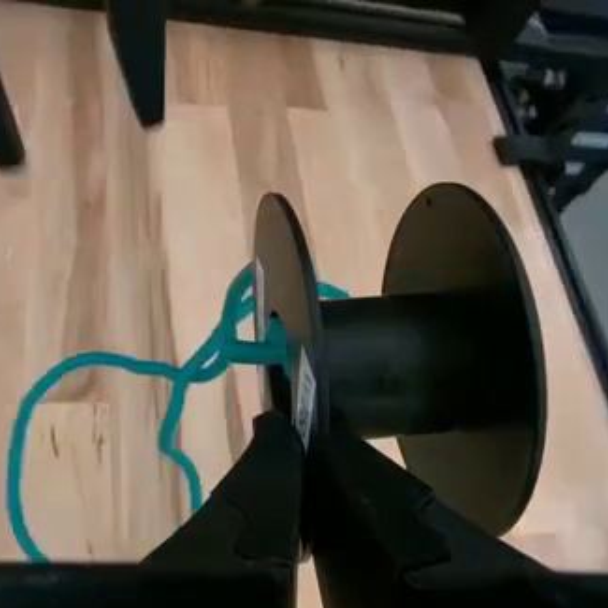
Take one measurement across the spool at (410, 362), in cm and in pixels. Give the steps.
Real size ~ 5.0 cm
Edge pixels: (267, 372), (541, 354)
Size in the image = sqrt((541 - 267)**2 + (372 - 354)**2) = 275 px
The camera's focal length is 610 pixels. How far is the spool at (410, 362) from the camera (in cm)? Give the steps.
Depth = focal length * real size / size in the image = 610 * 5.0 / 275 = 11.1 cm
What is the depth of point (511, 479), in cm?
9.9
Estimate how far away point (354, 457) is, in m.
0.09
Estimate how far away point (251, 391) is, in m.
0.34
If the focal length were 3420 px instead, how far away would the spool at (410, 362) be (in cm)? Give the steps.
Depth = focal length * real size / size in the image = 3420 * 5.0 / 275 = 62.2 cm
